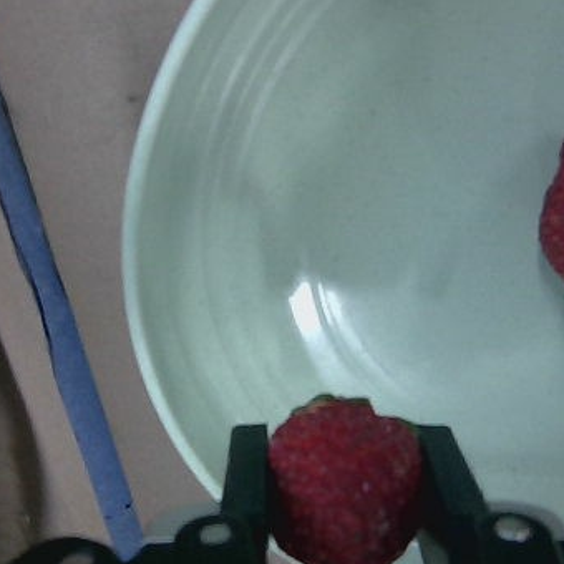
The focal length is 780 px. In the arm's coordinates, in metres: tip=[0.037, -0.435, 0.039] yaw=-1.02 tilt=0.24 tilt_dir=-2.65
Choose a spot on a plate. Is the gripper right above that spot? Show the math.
Plate: at (387, 57)
Where the gripper would land: (344, 473)
Error right in the picture ≈ 0.009 m
Error up in the picture ≈ 0.076 m
Picture right, in the arm's axes = (cos(yaw), sin(yaw)) = (cos(-1.02), sin(-1.02)) = (0.523, -0.852)
Picture up, in the arm's axes = (-sin(yaw), cos(yaw)) = (0.852, 0.523)
Move = error right · picture right + error up · picture up = 0.009 · (0.523, -0.852) + 0.076 · (0.852, 0.523) = (0.069, 0.032) m
New position = tip + move = (0.037, -0.435) + (0.069, 0.032) = (0.106, -0.403) m
Distance to move = √(0.069² + 0.032²) = 0.076 m
Lined up (within 0.02 m)? 0.076 ≥ 0.02, so no
